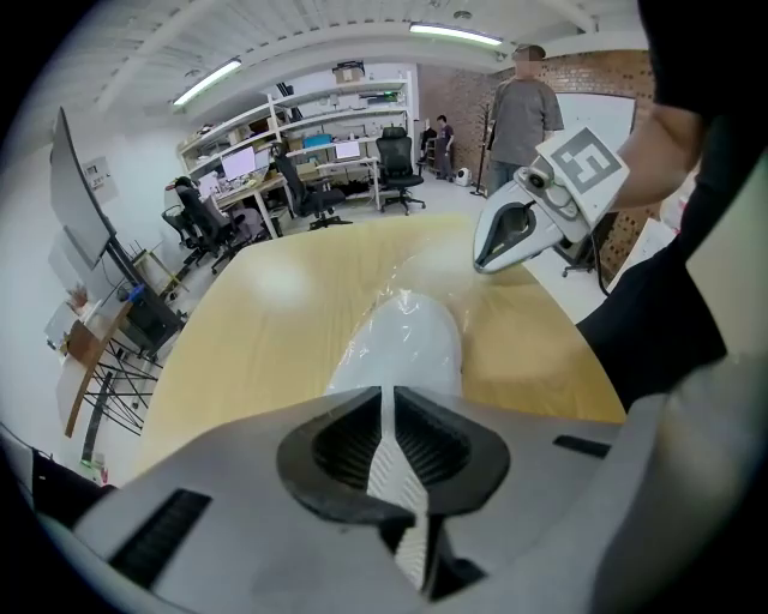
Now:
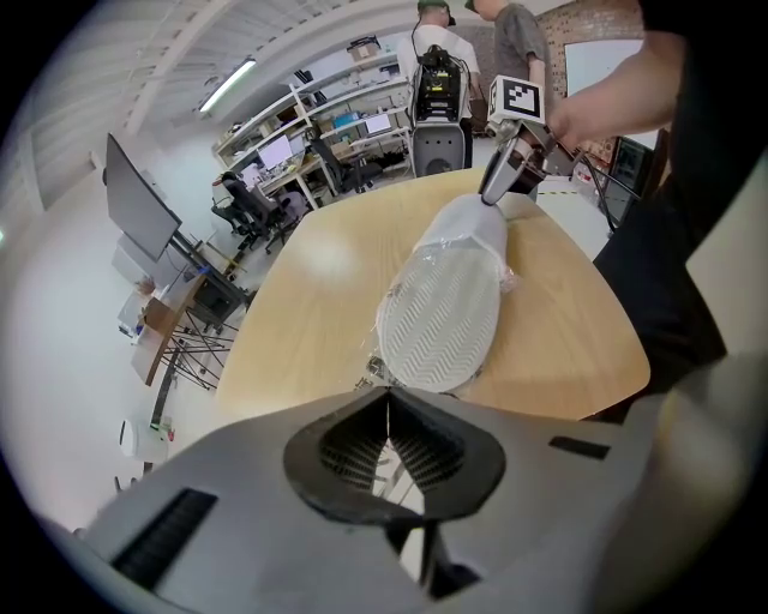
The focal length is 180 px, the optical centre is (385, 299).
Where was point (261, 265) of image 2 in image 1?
[204, 285]
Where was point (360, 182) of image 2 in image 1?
[321, 208]
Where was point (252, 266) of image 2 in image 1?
[195, 286]
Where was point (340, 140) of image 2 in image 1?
[307, 161]
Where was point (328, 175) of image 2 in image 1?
[289, 196]
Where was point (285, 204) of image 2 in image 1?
[238, 221]
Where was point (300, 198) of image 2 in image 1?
[256, 216]
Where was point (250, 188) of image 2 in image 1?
[203, 199]
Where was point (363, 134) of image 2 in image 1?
[331, 159]
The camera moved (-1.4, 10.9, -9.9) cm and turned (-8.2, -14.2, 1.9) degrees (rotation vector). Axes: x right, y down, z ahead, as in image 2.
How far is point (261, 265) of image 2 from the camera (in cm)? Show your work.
Same point in image 1: (204, 285)
Lens distortion: too large to triangulate
Estimated depth ≈ 220.1 cm
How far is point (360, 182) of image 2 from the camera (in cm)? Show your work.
Same point in image 1: (321, 208)
Lens distortion: too large to triangulate
Estimated depth ≈ 180.6 cm
